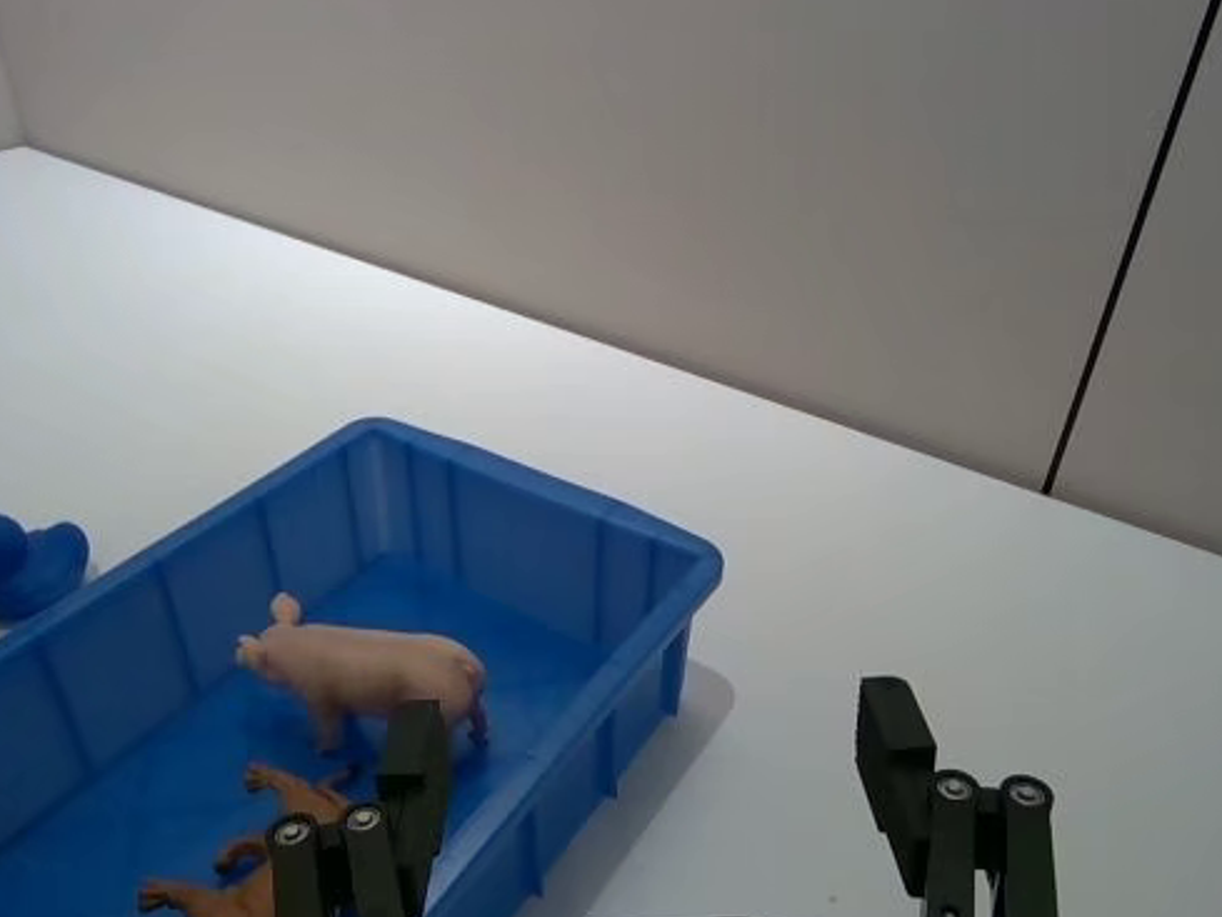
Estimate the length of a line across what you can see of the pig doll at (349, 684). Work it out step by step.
Actual span ~ 9.2 cm
Edge pixels: (237, 653), (485, 722)
Apparent span = sqrt((485 - 237)**2 + (722 - 653)**2) = 257 px
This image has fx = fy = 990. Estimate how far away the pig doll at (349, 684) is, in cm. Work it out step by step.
Distance from the camera = focal length * actual span / apparent span = 990 * 9.2 / 257 = 35.4 cm
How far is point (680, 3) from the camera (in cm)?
53.2
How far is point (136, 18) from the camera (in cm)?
78.6
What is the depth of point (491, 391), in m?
0.60
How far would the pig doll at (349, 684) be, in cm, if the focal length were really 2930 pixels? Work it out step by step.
Distance from the camera = focal length * actual span / apparent span = 2930 * 9.2 / 257 = 104.9 cm
